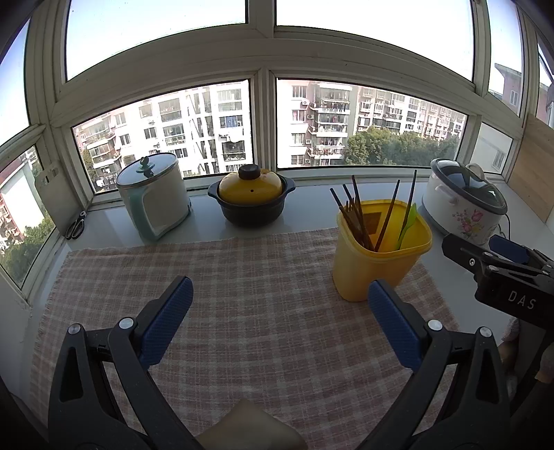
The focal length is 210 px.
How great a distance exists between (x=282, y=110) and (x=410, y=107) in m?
0.45

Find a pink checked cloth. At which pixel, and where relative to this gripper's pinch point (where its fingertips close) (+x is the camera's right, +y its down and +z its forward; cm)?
(242,277), offset (-6.6, 7.3, 24.8)

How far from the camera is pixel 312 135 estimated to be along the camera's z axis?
0.60 m

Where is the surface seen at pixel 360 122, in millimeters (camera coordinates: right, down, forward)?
(256, -301, 583)

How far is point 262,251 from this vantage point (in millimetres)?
427

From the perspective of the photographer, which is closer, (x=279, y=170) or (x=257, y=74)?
(x=257, y=74)

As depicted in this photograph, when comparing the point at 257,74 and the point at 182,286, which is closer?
the point at 182,286

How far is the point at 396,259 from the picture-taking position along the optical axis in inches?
9.54

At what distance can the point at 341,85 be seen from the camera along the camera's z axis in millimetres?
502

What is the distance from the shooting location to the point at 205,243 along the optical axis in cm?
44.1

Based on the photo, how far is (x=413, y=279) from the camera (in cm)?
35.4

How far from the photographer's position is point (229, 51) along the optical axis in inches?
14.49

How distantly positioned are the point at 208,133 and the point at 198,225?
0.873 ft

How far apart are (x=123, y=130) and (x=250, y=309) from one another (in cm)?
61.5

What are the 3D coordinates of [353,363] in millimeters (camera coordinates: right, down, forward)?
(111, 215, 247)

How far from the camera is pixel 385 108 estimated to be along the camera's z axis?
1.826 ft

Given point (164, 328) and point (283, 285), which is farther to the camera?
point (283, 285)

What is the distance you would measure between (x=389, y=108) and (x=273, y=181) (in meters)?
0.47
